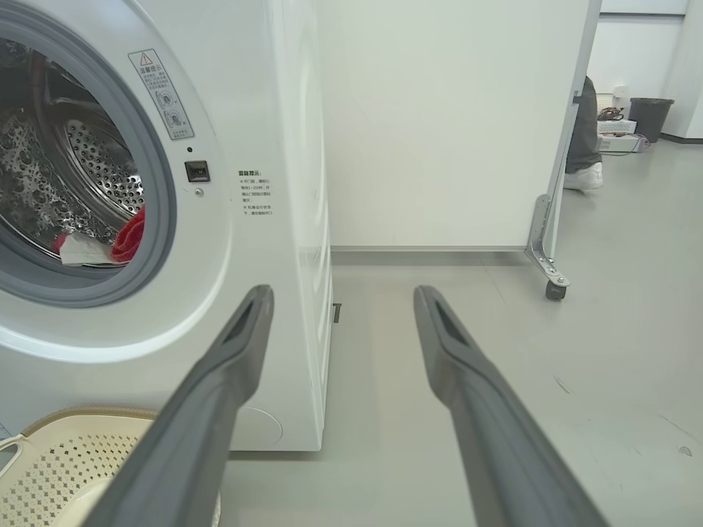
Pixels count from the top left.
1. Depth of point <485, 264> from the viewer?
Estimated at 1063 mm.
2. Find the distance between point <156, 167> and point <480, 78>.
About 725 mm.
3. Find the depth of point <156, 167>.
That's 321 mm.
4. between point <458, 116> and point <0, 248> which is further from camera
Point <458, 116> is the farther one.
